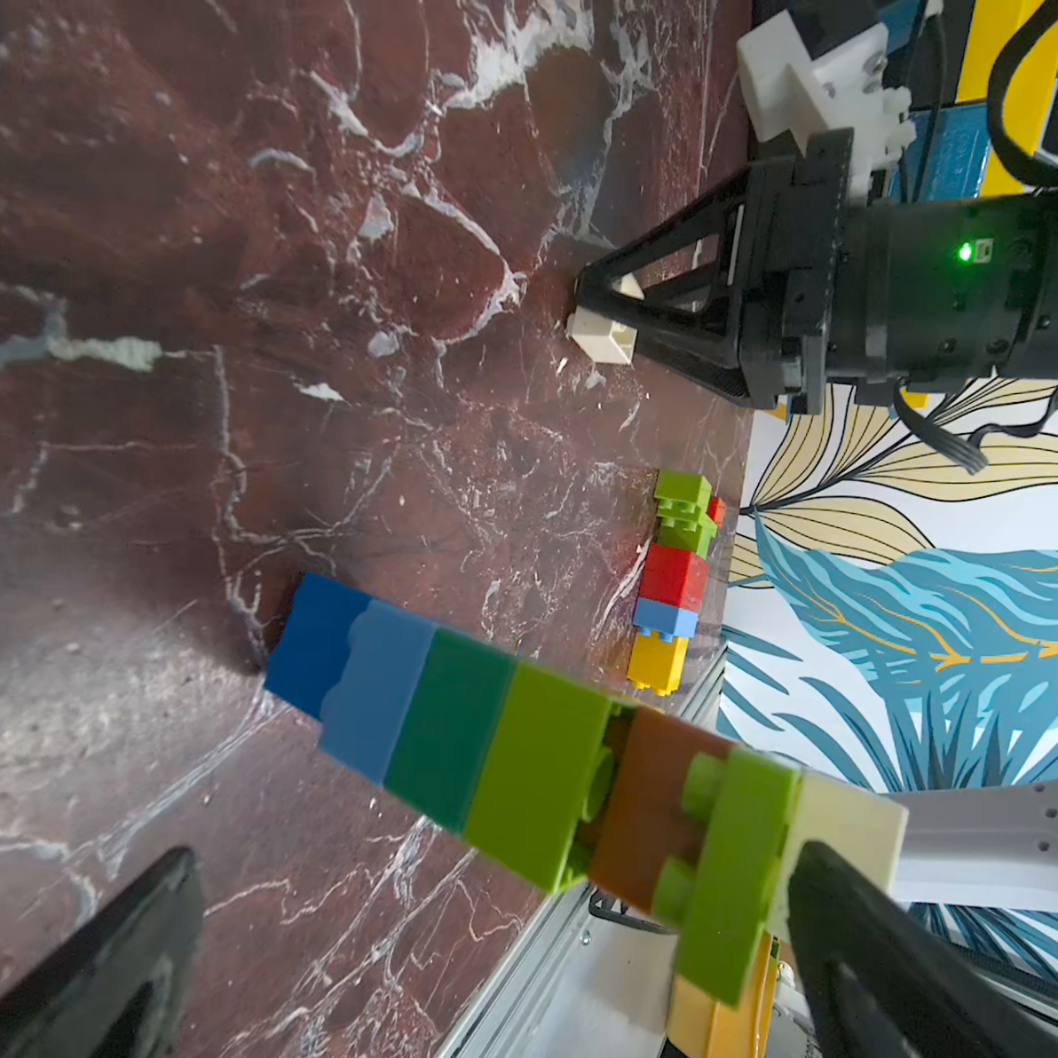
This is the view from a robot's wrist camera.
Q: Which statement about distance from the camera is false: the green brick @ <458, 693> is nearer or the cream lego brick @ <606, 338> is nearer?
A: the cream lego brick is nearer
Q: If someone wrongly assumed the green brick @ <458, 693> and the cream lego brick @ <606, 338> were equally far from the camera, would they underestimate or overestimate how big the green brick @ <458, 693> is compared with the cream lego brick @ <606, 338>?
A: overestimate
